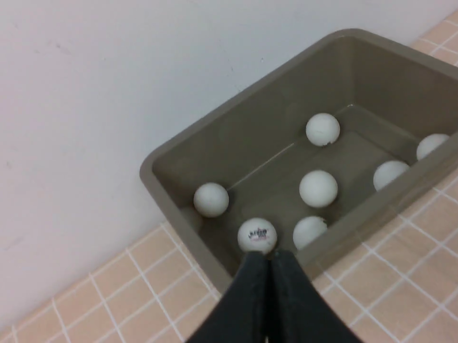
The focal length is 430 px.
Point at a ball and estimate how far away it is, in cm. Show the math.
Position in the image: (211, 199)
Edge pixels: (195, 208), (227, 192)
Span in the image = sqrt((227 - 195)^2 + (208 - 192)^2) = 36 px
Real span ≈ 3.9 cm
Distance from the camera = focal length * real span / span in the image = 430 * 3.9 / 36 = 46.6 cm
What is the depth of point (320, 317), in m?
0.082
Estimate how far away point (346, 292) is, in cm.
39.2
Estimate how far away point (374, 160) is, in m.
0.482
